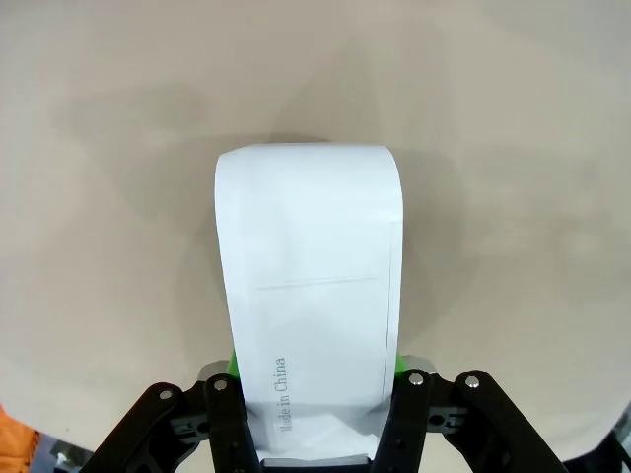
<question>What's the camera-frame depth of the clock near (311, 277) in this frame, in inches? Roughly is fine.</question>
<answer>4 in</answer>
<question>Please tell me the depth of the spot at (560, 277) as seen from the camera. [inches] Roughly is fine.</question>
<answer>7 in</answer>
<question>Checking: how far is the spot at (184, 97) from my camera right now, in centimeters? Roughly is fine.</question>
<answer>14 cm</answer>
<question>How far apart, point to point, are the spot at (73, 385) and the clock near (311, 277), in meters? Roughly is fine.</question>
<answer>0.21 m</answer>
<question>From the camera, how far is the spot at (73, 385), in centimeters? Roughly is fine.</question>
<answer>19 cm</answer>
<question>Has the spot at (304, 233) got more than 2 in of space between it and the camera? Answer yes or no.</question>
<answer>yes</answer>
